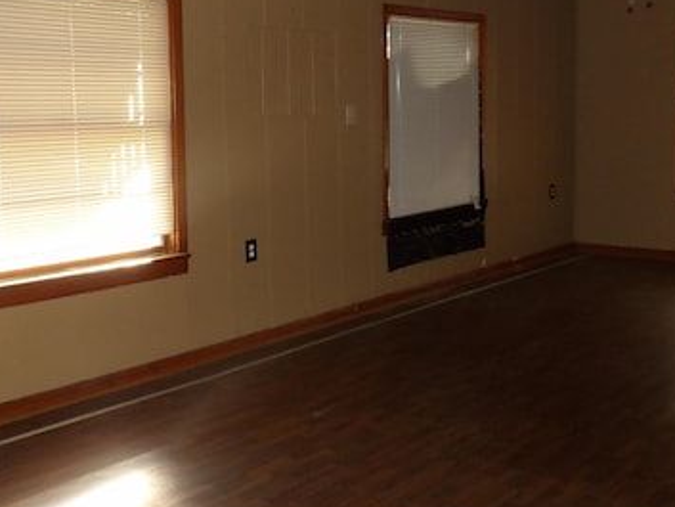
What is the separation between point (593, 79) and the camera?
317 inches

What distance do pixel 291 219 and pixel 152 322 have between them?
115 centimetres

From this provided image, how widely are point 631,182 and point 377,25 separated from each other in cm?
327

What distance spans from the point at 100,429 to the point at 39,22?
1898mm

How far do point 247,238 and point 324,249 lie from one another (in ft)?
2.25

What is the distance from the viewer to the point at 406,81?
6209 millimetres

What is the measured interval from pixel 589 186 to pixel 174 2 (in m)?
4.86

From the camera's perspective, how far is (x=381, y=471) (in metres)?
3.53

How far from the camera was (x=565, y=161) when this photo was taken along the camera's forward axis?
8.12m

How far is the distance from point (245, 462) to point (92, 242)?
1.52 metres

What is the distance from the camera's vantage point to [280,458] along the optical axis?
368 centimetres

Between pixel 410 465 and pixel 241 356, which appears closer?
pixel 410 465

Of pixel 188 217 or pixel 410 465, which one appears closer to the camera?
pixel 410 465

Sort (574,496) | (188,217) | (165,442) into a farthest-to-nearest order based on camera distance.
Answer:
(188,217)
(165,442)
(574,496)

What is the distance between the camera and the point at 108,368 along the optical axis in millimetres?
4611

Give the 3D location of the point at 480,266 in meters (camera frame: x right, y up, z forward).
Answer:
(1.16, -0.10, 7.11)

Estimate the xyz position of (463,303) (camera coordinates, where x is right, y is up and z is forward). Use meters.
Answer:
(0.90, -0.35, 6.30)

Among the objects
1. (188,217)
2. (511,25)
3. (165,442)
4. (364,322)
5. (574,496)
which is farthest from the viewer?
(511,25)

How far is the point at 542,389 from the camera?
14.5 feet

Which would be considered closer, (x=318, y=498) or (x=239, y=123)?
(x=318, y=498)

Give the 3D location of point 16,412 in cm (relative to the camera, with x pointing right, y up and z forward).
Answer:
(-148, -73, 423)

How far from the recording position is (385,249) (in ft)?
20.4

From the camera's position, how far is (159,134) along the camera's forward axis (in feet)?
15.5
